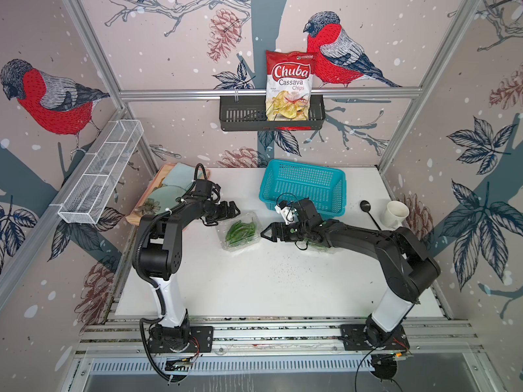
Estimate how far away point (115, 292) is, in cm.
88.7
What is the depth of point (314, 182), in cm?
113.8
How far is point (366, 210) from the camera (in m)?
1.056
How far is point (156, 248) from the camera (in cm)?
53.1
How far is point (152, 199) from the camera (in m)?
1.090
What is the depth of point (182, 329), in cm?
65.4
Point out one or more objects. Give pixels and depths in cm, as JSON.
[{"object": "black metal spoon", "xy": [364, 205], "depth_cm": 105.4}]
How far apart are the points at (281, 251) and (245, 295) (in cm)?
21.6
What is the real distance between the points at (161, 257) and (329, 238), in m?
0.434
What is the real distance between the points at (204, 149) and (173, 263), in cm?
74.7
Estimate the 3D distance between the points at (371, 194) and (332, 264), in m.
0.420
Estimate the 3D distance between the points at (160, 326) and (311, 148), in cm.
96.0
